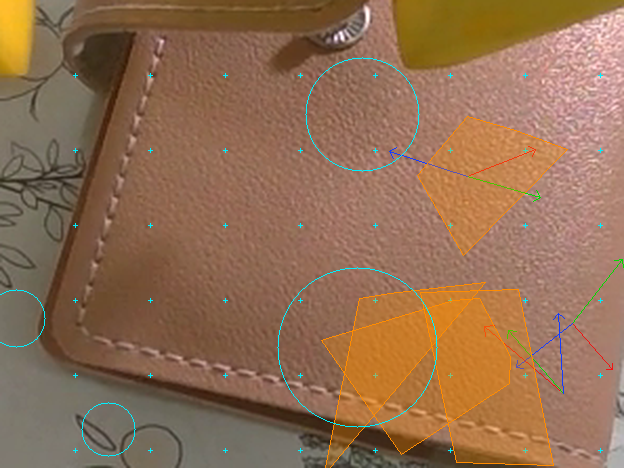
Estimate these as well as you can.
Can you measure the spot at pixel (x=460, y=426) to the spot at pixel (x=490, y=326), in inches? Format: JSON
{"estimate_in": 0.5}
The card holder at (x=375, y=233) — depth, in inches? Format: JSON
{"estimate_in": 4.2}
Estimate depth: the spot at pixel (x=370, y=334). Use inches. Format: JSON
{"estimate_in": 4.0}
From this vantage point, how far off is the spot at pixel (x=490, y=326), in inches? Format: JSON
{"estimate_in": 4.1}
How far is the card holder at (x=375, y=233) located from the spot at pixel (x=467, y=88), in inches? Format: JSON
{"estimate_in": 1.0}
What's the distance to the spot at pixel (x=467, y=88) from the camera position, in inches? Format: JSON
{"estimate_in": 4.5}
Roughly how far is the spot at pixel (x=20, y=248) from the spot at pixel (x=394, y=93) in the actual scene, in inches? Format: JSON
{"estimate_in": 2.2}
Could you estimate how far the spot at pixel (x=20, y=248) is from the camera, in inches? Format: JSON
{"estimate_in": 4.6}
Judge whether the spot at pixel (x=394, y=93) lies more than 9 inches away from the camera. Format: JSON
{"estimate": false}
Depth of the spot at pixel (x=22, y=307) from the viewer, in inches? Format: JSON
{"estimate_in": 4.5}
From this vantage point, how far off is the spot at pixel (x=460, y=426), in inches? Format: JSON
{"estimate_in": 3.9}
